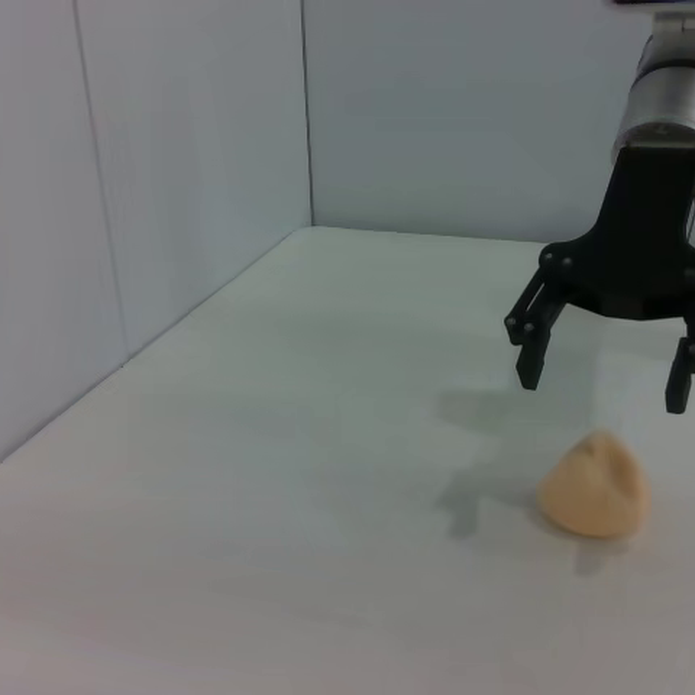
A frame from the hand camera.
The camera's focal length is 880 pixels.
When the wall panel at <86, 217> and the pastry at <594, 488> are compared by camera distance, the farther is the wall panel.
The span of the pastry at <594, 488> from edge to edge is 5.6 cm.
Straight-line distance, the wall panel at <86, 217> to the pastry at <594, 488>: 38.2 cm.
